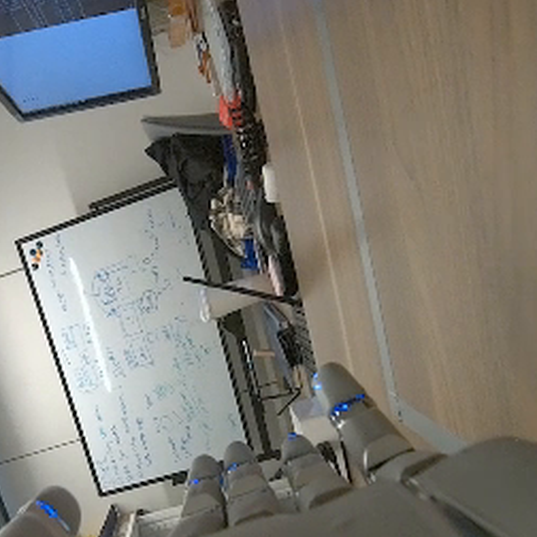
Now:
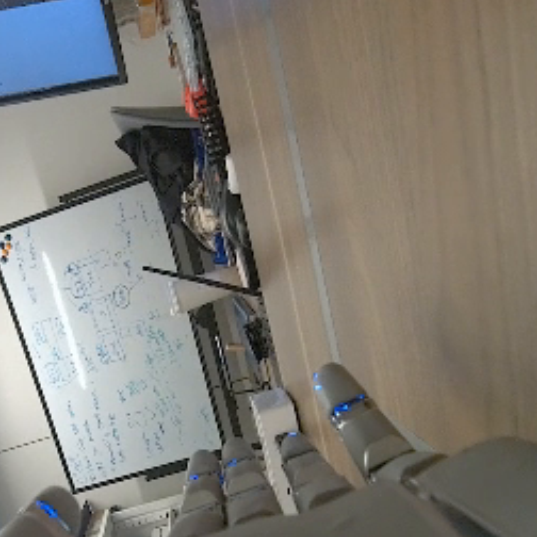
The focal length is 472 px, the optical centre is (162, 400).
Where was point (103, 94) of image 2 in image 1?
[136, 105]
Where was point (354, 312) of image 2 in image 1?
[411, 328]
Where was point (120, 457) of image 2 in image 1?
[147, 461]
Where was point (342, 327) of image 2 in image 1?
[394, 335]
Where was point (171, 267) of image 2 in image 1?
[200, 274]
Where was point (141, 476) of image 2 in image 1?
[167, 480]
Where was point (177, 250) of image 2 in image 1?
[205, 256]
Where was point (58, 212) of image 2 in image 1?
[87, 219]
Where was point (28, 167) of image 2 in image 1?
[59, 176]
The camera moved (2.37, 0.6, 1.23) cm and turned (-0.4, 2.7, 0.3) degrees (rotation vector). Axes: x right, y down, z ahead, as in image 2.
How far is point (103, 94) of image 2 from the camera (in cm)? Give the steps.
Match in image 1: (136, 105)
Lens distortion: small, but non-square pixels can throw off triangulation
Depth ≈ 214.4 cm
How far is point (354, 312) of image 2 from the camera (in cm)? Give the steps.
Match in image 1: (411, 328)
Lens distortion: small, but non-square pixels can throw off triangulation
Depth ≈ 28.8 cm
